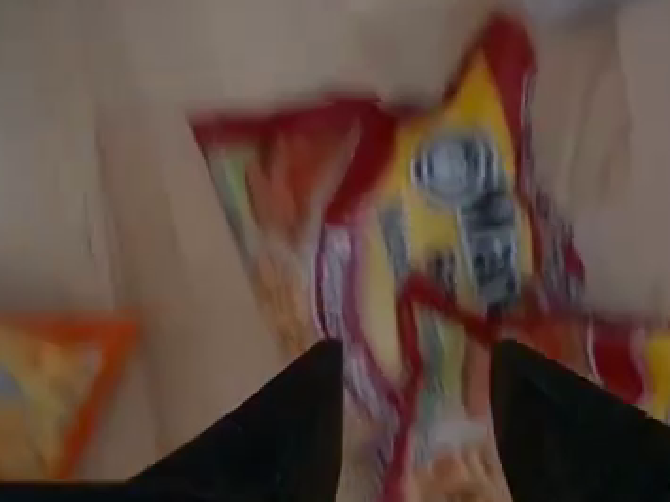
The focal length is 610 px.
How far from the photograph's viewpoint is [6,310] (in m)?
0.216

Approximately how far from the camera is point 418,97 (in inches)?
8.43

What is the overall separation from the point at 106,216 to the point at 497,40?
140 mm

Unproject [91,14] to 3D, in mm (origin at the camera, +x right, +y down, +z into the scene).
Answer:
(-82, -80, 214)

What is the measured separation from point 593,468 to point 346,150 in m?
0.134

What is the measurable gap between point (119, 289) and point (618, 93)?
0.190 meters

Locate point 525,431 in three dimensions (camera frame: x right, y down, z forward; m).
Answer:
(0.027, 0.026, 0.085)

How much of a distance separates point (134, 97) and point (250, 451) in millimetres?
177

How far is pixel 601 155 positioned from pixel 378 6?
96mm

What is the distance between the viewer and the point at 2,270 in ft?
0.706

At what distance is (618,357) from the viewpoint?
0.149 metres

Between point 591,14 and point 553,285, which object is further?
point 591,14

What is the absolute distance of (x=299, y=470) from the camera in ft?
0.220

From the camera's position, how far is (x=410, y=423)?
15.5cm

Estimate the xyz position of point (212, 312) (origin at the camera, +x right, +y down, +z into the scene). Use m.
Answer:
(-0.043, 0.022, 0.216)

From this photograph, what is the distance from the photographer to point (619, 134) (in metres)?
0.217

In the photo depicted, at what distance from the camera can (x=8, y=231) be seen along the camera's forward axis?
0.215 meters

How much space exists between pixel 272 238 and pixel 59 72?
9.7 centimetres

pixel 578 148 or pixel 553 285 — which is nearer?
pixel 553 285

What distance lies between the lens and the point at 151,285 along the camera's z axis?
216mm

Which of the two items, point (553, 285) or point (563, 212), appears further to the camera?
point (563, 212)
